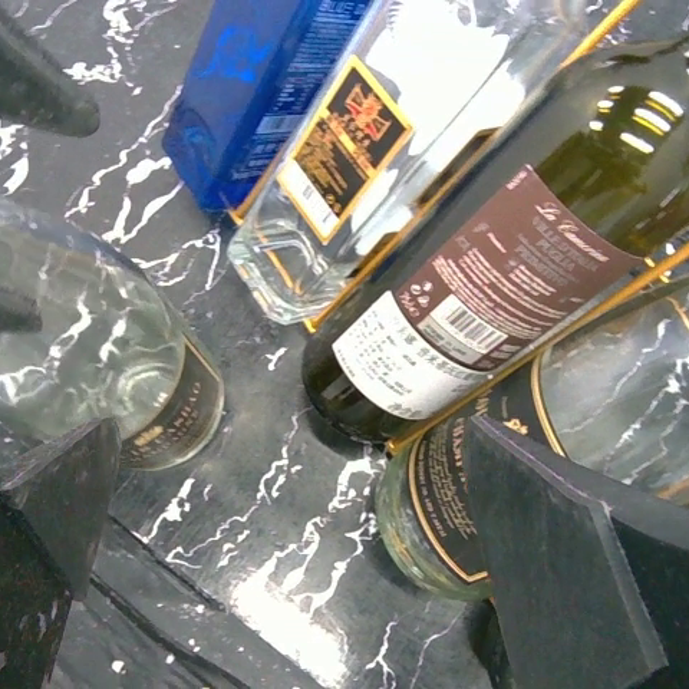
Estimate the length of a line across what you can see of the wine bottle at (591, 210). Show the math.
Actual size ≈ 6.9 cm
Edge pixels: (507, 129), (643, 259)
Size in pixels = √((643 − 507)² + (259 − 129)²) = 188 px
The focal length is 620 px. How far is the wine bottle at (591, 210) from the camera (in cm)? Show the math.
Distance = focal length × actual size / size in pixels = 620 × 6.9 / 188 = 22.8 cm
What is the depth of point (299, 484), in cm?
35.8
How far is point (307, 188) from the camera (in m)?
0.30
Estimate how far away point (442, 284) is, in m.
0.25
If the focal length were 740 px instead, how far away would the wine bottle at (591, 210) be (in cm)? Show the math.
Distance = focal length × actual size / size in pixels = 740 × 6.9 / 188 = 27.2 cm
